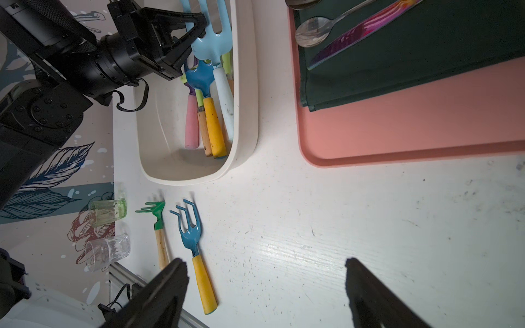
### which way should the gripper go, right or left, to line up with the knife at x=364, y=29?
right

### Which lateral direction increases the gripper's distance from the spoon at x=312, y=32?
left

